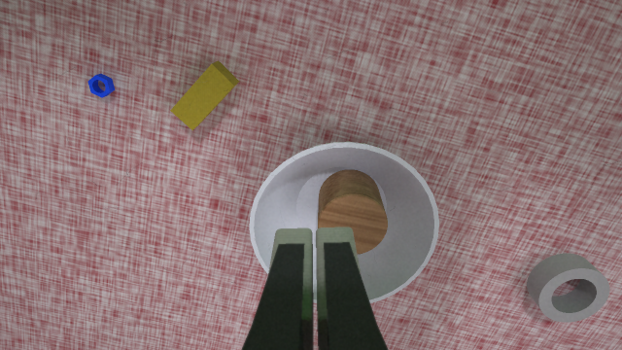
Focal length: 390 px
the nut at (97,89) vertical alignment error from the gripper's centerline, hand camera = Up 18 millimeters.
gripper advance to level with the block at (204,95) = 143 millimeters.
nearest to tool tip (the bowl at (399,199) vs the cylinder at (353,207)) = The cylinder.
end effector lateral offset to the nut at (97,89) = Left 143 millimeters.
